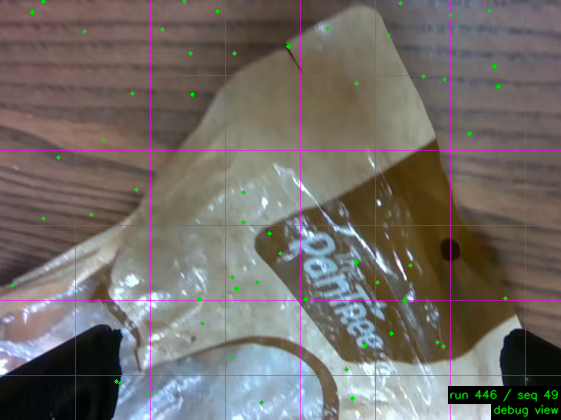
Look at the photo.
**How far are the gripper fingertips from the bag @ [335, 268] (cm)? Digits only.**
3.1

